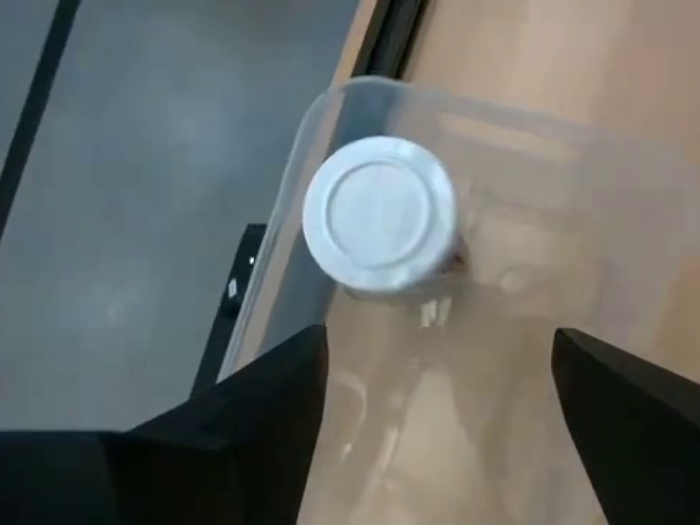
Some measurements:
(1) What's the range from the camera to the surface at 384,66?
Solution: Estimated at 244 millimeters.
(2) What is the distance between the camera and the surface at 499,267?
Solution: The camera is 225 millimeters from the surface at 499,267.
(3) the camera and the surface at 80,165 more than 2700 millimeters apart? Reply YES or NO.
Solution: NO
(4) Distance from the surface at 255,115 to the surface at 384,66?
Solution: I get 1022 millimeters.
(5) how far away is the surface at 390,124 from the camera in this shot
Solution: Somewhere near 243 millimeters.
